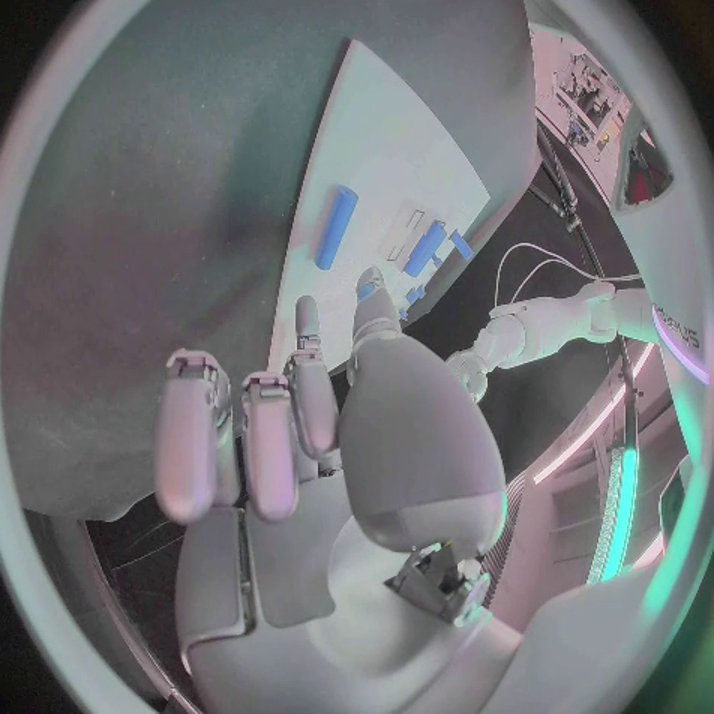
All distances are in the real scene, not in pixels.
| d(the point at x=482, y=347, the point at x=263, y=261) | 44.2 cm. |
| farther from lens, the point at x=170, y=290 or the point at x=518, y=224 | The point at x=518, y=224. |
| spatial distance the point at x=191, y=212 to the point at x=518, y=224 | 89.5 cm. |
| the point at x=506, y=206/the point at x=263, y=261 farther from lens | The point at x=506, y=206. |
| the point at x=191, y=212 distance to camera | 6.4 cm. |
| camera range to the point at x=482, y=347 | 40.0 cm. |
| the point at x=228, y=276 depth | 10.9 cm. |
